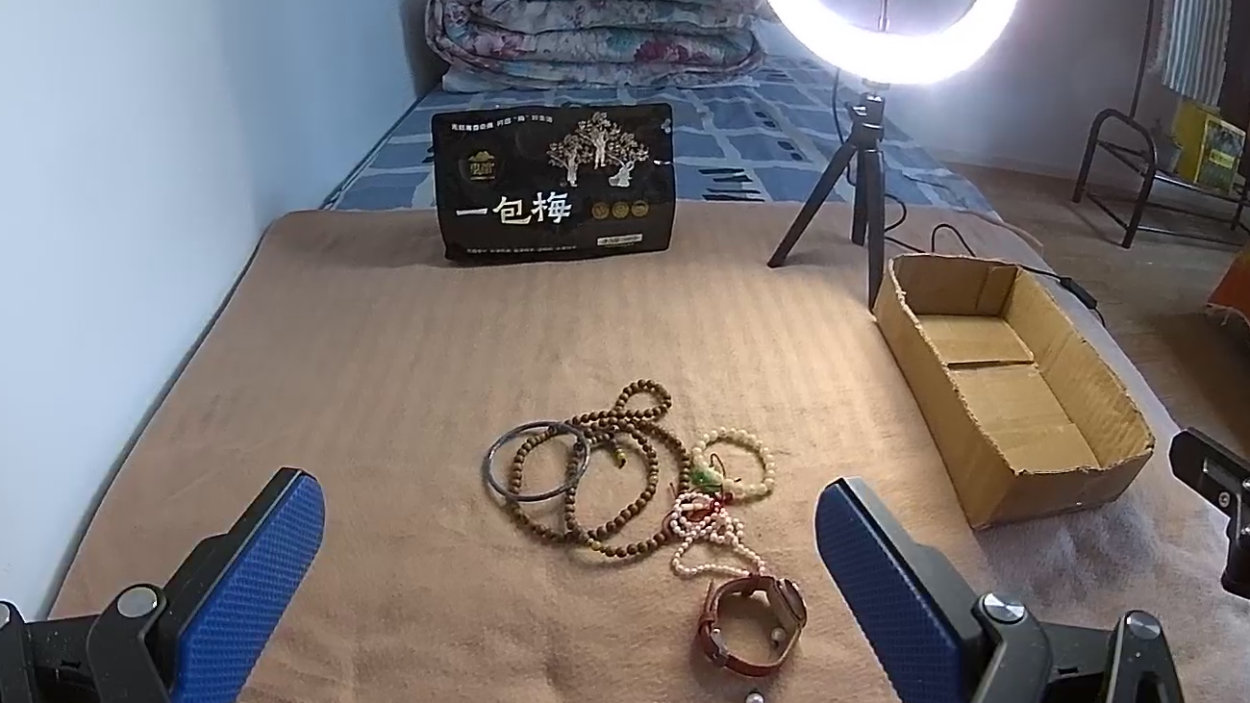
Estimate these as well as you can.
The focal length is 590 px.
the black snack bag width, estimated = 0.15 meters
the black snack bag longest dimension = 0.23 meters
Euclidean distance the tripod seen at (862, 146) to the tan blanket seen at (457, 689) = 0.54 meters
